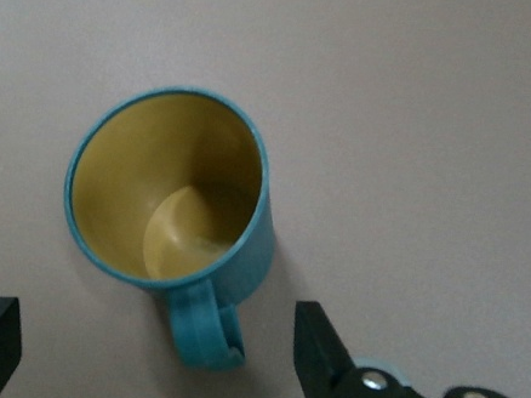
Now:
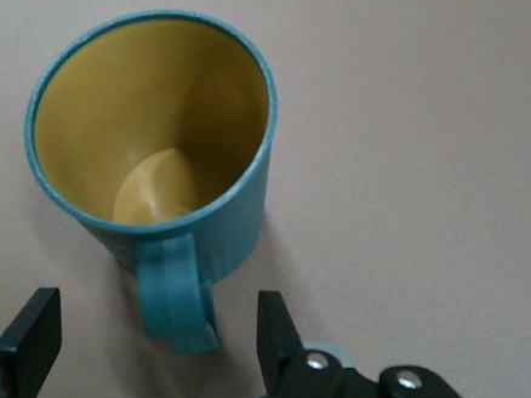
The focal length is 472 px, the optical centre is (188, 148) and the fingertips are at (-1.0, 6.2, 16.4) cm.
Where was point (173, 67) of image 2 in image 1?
[180, 127]
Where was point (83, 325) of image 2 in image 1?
[129, 352]
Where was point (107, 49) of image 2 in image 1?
[123, 123]
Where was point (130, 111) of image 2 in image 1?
[147, 165]
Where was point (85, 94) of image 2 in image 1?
[108, 162]
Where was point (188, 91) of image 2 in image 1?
[194, 141]
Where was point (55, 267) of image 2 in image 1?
[99, 303]
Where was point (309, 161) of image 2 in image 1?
[309, 184]
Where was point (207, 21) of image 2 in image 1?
[204, 94]
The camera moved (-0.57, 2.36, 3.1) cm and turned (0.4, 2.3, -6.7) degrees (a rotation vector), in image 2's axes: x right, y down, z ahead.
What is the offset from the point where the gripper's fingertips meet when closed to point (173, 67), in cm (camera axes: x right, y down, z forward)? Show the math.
Match in image 1: (180, 127)
Lens distortion: small
Without the rotation = (180, 127) rotated by (-0.4, -2.3, 6.7) degrees = (163, 128)
Parallax in y = 128 - 67 = 61 px
Pixels from centre = 128 - 148 = -20 px
Depth = (focal length * move down - pixels from centre * move ahead) / parallax = (472 * 2.36 - (-20) * 3.1) / 61 = (1113.92 - (-62)) / 61 = 1175.92 / 61 = 19.3 cm
Right of the camera = (x - centre x) * depth / focal length = (173 - 188) * 19.3 / 472 = -0.6 cm
Down from the camera = (y - centre y) * depth / focal length = (67 - 148) * 19.3 / 472 = -3.3 cm
Offset = (right, down, depth) - fingertips = (-0.6, -3.3, 19.3) - (-1.0, 6.2, 16.4) = (0.4, -9.5, 2.9) cm
Would closing now pinch that exact spot? no
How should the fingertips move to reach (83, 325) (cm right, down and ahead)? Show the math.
Match in image 1: (129, 352)
Lens distortion: small
Without the rotation = (129, 352) rotated by (-0.4, -2.3, 6.7) degrees = (86, 348)
Parallax in y = 348 - 325 = 23 px
Pixels from centre = 348 - 148 = 200 px
Depth = (focal length * move down - pixels from centre * move ahead) / parallax = (472 * 2.36 - 200 * 3.1) / 23 = (1113.92 - 620) / 23 = 493.92 / 23 = 21.5 cm
Right of the camera = (x - centre x) * depth / focal length = (83 - 188) * 21.5 / 472 = -4.8 cm
Down from the camera = (y - centre y) * depth / focal length = (325 - 148) * 21.5 / 472 = 8.1 cm
Offset = (right, down, depth) - fingertips = (-4.8, 8.1, 21.5) - (-1.0, 6.2, 16.4) = (-3.8, 1.9, 5.1) cm
Would closing now pinch that exact spot? no
